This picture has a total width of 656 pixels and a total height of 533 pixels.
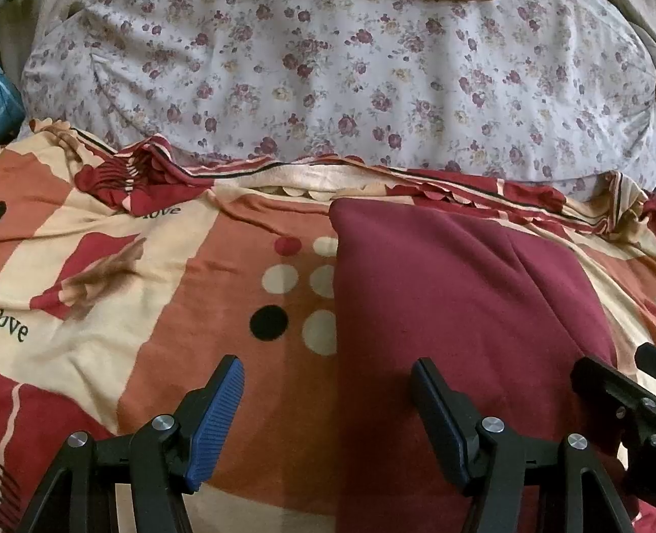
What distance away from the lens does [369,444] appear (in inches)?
4.26

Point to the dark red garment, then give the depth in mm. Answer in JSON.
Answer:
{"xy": [457, 340], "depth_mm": 139}

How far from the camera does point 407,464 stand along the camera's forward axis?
0.321 ft

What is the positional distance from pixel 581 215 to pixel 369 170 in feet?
1.218

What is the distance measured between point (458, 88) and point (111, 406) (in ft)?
1.738

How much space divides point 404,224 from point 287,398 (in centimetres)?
13.8

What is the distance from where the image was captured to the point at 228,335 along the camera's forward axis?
0.672 feet

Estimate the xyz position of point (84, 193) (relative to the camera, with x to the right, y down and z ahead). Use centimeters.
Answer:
(-32.6, -10.5, 32.0)

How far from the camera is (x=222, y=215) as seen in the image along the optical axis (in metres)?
0.340

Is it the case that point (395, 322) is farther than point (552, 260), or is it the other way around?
point (552, 260)

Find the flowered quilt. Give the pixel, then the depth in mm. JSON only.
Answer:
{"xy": [356, 88], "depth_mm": 381}

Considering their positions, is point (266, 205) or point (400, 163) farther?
point (400, 163)

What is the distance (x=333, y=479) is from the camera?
140 mm

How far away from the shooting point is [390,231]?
0.667 feet

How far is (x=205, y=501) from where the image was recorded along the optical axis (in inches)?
4.90

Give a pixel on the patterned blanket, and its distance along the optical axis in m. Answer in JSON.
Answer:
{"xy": [92, 310], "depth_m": 0.208}

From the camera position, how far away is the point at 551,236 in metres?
0.344

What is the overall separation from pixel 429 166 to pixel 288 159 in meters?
0.196

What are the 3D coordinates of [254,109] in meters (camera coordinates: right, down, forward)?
(-0.101, -0.221, 0.392)

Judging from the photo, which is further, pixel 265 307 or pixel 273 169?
pixel 273 169
